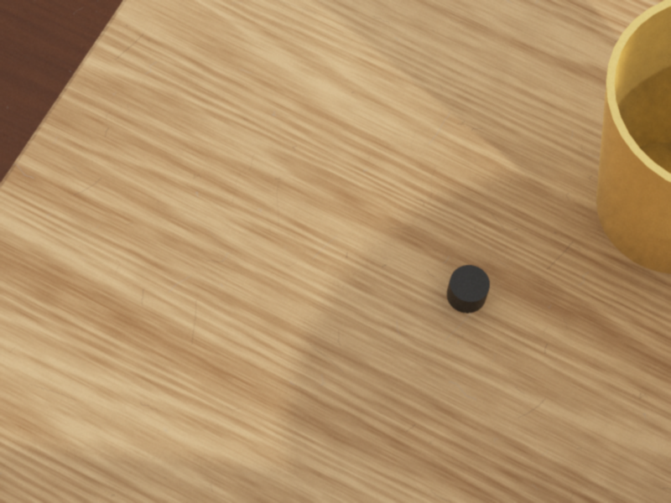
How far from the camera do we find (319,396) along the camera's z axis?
77.4 centimetres

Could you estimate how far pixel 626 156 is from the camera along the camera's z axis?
0.730 metres

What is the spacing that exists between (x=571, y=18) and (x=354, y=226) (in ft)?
0.449

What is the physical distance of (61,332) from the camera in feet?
2.554

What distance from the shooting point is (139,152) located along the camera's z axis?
0.813 meters

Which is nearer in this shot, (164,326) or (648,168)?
(648,168)

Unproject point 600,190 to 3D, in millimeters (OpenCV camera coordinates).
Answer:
(105, -24, 794)

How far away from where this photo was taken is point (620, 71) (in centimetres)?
75.1

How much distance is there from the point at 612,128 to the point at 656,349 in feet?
0.345

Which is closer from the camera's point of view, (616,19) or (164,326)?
(164,326)

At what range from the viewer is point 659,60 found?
775 mm

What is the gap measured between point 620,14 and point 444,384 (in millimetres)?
188

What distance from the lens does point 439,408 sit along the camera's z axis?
774 millimetres

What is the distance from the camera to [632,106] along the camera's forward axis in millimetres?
791

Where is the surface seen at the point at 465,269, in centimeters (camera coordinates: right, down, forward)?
(5.1, 0.7, 78.7)

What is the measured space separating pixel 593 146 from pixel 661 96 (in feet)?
0.137
